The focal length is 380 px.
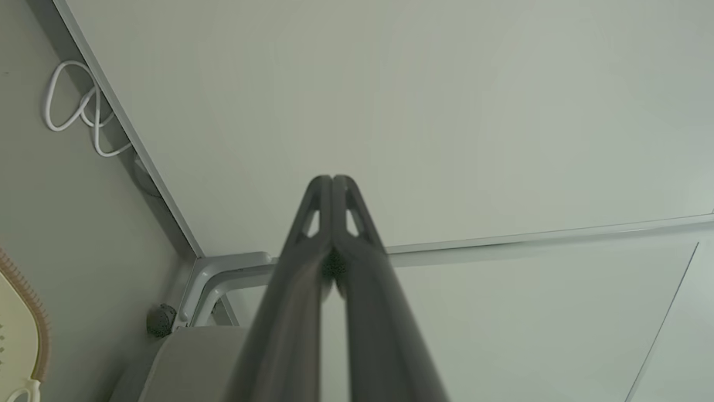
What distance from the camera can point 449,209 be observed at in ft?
2.73

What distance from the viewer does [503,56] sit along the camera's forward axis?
0.61 meters

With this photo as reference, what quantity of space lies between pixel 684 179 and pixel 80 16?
1.17 metres

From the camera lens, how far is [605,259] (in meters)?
0.91

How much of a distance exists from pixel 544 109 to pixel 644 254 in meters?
0.49

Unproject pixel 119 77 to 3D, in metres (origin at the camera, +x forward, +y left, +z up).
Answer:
(0.624, 0.418, 0.216)

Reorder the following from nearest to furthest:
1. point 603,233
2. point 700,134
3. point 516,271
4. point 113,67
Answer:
point 113,67
point 700,134
point 603,233
point 516,271

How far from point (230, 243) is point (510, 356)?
2.874 ft

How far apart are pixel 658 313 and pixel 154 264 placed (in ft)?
4.21

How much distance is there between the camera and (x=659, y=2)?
21.95 inches

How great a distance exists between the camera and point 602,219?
0.86 metres

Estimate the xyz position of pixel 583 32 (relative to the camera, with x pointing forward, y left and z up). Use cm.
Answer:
(58.6, -36.4, 26.9)

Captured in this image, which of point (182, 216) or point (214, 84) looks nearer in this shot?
point (214, 84)

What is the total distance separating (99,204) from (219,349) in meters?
0.36

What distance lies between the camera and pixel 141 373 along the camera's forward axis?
65.1 centimetres

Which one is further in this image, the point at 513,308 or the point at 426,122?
the point at 513,308

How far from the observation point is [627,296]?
0.99 metres

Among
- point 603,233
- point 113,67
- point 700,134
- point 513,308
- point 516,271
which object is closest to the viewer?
point 113,67

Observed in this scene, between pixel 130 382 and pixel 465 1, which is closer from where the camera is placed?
pixel 465 1

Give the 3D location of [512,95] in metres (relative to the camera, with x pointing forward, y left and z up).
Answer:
(0.657, -0.273, 0.186)

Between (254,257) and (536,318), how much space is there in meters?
0.76

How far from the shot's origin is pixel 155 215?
0.88 metres

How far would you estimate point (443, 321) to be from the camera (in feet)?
3.55
